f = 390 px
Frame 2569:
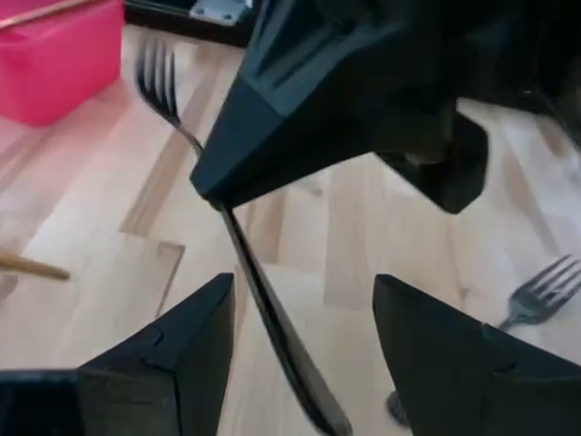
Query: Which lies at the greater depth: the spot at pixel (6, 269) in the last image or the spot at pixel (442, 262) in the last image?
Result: The spot at pixel (442, 262) in the last image is further away.
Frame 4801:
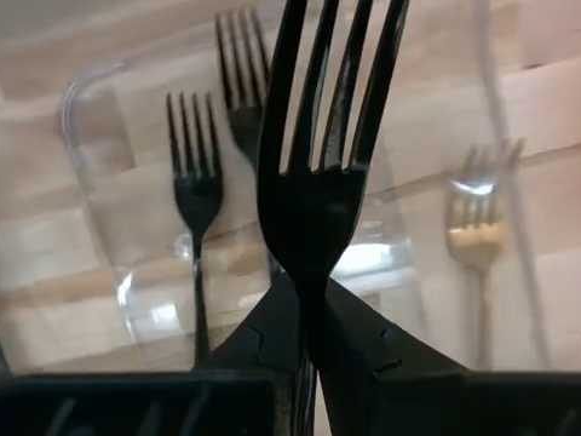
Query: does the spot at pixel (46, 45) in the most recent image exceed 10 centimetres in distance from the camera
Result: Yes.
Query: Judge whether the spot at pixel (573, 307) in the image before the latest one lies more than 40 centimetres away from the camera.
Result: No.
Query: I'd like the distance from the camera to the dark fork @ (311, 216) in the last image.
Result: The dark fork @ (311, 216) in the last image sits about 9.1 centimetres away.
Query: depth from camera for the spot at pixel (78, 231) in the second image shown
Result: It's about 19.1 centimetres away.
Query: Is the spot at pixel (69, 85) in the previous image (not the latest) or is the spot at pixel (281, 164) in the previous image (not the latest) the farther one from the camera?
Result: The spot at pixel (69, 85) in the previous image (not the latest) is the farther one.
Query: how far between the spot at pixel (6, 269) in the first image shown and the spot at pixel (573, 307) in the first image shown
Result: Around 34.9 centimetres, point to point.
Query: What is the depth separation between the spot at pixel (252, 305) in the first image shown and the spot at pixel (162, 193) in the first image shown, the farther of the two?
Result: The gap is 4.5 centimetres.
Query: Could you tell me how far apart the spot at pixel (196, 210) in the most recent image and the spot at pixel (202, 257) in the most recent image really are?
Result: About 2.4 centimetres.
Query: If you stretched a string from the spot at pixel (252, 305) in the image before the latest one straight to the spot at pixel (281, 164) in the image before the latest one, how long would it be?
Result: approx 12.4 centimetres
